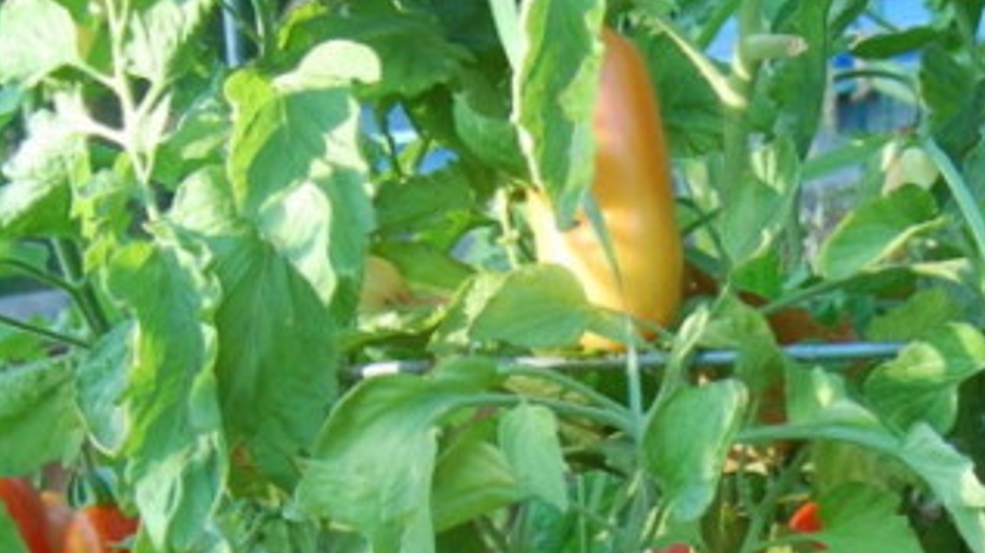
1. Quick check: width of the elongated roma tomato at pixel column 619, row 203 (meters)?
0.036 meters
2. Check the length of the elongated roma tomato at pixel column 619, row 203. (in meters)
0.078 meters
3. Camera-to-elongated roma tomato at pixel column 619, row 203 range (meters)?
0.936 meters
